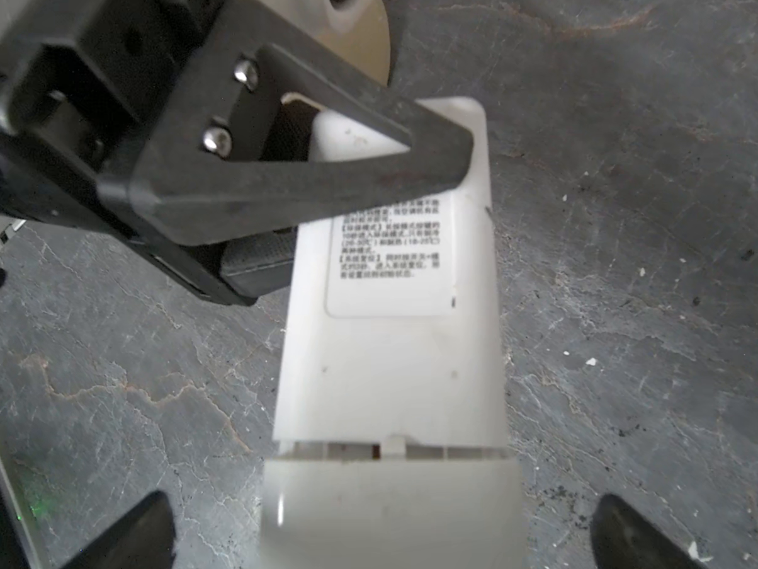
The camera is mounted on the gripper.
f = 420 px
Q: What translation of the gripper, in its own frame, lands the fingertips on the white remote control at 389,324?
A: 0.002m to the right; 0.032m up; 0.022m forward
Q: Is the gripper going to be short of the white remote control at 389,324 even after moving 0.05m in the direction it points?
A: no
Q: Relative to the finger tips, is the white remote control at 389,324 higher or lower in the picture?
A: higher
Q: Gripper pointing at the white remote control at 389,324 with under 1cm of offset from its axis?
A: no
